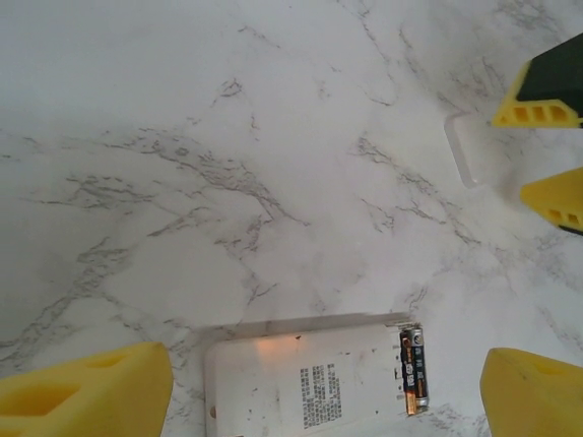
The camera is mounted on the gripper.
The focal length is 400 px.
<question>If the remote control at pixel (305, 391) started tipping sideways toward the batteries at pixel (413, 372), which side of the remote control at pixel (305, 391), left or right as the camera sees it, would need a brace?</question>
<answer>Right</answer>
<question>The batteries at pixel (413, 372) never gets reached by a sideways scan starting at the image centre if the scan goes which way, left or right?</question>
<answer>Left</answer>
